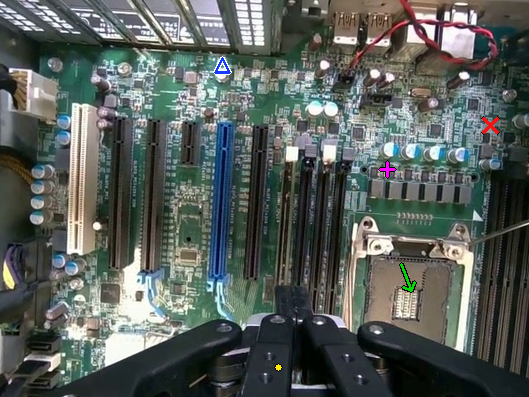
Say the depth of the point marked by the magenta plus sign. Close to 19.5cm.
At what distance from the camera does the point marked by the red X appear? Its depth is about 19.4cm.
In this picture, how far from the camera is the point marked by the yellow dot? Depth: 8.1cm.
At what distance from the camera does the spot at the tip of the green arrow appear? The depth is 19.7cm.
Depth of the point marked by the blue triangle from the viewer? 19.4cm.
